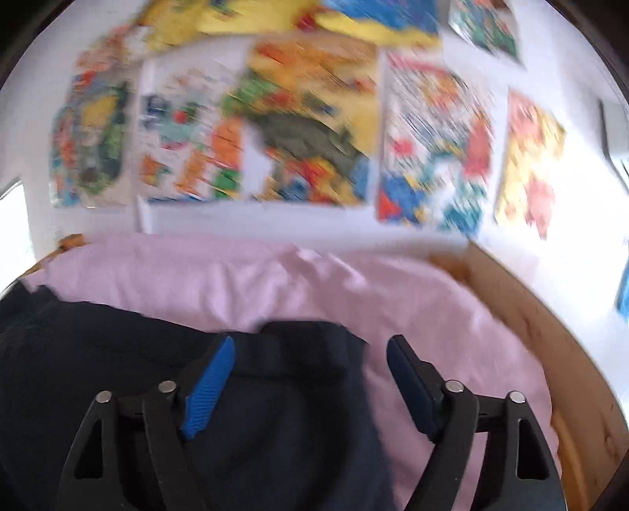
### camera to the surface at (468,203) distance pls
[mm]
Around 389 mm.

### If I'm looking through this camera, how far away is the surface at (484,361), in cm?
Around 16.3 cm.

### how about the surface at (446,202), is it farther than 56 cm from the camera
Nope.

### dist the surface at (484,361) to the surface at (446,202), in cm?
Around 33.6 cm.

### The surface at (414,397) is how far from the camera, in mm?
Around 75 mm.

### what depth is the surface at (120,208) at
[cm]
Around 44.6 cm.

